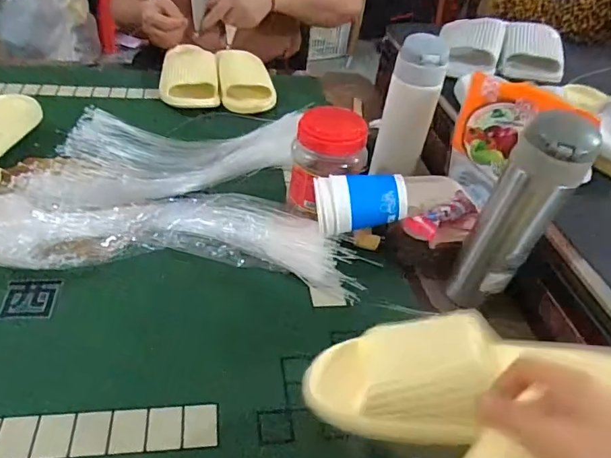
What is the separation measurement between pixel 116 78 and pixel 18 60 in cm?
58.5

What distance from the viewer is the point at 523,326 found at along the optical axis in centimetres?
57.2

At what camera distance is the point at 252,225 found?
57.8 centimetres

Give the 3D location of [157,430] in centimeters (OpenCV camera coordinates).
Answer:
(-13.1, 17.7, 41.1)

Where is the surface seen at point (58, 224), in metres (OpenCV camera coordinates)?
(-0.285, -0.005, 0.533)

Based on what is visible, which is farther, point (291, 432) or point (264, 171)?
point (264, 171)

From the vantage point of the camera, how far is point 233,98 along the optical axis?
2.939 ft

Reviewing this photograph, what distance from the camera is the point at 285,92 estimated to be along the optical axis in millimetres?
944

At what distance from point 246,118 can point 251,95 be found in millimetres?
44

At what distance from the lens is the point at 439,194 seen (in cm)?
61.8

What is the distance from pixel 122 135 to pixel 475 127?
21.34 inches

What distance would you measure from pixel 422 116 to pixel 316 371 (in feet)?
1.223

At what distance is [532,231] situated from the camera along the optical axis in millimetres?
505

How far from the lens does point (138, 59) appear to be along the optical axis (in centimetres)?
122.7

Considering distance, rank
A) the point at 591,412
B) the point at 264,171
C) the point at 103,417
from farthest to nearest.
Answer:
the point at 264,171, the point at 103,417, the point at 591,412

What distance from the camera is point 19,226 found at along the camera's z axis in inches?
20.18

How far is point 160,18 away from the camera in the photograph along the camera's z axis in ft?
2.810

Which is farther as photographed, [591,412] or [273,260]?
[273,260]

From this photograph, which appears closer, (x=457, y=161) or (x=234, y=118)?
(x=457, y=161)

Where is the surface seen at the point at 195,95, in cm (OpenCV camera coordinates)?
(-20.8, -25.1, 88.3)

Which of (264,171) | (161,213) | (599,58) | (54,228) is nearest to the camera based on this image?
(54,228)

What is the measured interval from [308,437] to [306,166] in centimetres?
32.5

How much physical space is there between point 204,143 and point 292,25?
53.1 centimetres
